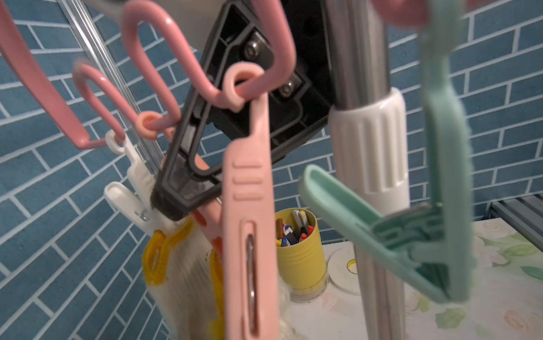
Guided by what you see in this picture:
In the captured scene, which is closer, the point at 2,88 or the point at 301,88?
the point at 301,88

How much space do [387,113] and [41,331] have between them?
451mm

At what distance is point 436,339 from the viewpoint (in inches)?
14.94

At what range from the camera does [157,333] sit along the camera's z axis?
454mm

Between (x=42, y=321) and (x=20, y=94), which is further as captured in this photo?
(x=20, y=94)

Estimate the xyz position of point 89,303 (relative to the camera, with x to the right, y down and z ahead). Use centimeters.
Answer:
(-30.2, 20.6, 33.5)

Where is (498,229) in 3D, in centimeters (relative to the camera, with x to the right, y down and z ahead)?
(45.5, 11.5, 53.0)

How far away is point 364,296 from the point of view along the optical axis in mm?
108

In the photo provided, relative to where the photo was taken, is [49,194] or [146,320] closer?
[49,194]

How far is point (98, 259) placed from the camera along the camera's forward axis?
14.53 inches

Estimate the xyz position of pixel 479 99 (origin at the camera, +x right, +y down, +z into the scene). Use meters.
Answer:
(0.384, -0.121, 0.502)

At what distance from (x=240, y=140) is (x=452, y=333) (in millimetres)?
494

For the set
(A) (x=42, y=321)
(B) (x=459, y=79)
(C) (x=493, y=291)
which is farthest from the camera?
(B) (x=459, y=79)

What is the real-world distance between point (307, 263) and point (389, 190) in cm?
38.8

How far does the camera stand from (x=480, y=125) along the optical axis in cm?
52.0

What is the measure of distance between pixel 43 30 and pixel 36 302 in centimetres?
42.8

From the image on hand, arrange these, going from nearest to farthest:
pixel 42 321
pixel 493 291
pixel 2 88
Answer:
pixel 42 321, pixel 2 88, pixel 493 291

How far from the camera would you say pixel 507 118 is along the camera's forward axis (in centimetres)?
51.3

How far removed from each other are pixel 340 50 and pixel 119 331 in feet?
1.707

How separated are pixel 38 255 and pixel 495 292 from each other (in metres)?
0.721

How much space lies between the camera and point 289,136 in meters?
0.106

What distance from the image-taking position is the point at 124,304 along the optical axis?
1.298 ft

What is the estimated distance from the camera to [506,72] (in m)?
0.484
